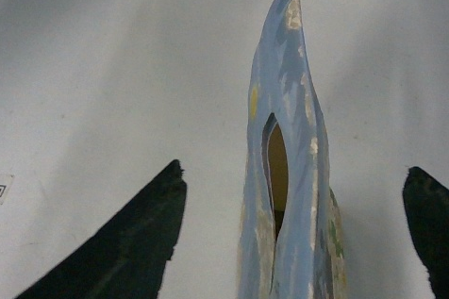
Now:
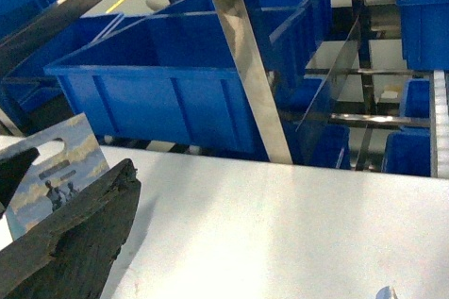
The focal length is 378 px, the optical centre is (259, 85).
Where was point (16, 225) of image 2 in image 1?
out of view
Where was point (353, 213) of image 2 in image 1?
[240, 17]
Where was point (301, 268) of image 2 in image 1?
[152, 87]
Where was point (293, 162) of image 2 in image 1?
out of view
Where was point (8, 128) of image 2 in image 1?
out of view
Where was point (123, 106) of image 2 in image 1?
out of view
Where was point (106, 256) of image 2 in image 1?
on the gripper
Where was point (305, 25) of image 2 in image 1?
out of view
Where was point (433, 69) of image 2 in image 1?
out of view
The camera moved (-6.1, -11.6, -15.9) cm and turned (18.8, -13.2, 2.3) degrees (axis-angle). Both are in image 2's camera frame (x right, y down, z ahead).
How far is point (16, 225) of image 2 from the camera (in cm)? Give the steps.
In image 1: out of view, so can't triangulate
Estimated depth ≈ 38.2 cm
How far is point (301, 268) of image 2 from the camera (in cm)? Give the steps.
In image 1: (152, 87)
Lens distortion: small
Without the rotation = (152, 87) rotated by (-18.8, 13.2, -2.3) degrees = (242, 217)
Disparity in x = 242 − 301 = -59 px
Pixels from centre = 242 − 259 = -17 px
Depth = (focal length × move right − pixels from centre × move ahead) / disparity = (378 × (-6.1) − (-17) × (-15.9)) / (-59) = (-2305.8 − 270.3) / (-59) = -2576.1 / (-59) = 43.7 cm
